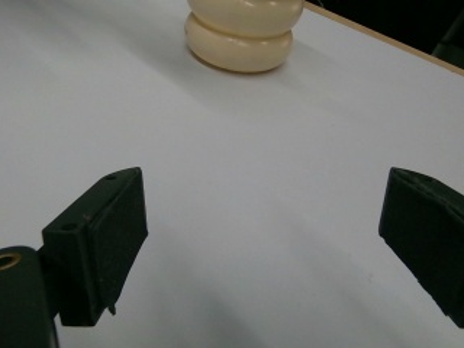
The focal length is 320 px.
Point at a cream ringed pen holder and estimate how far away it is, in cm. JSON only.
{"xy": [237, 29], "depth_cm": 25.3}
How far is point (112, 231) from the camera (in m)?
0.08
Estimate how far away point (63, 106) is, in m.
0.22
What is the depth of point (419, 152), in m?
0.24
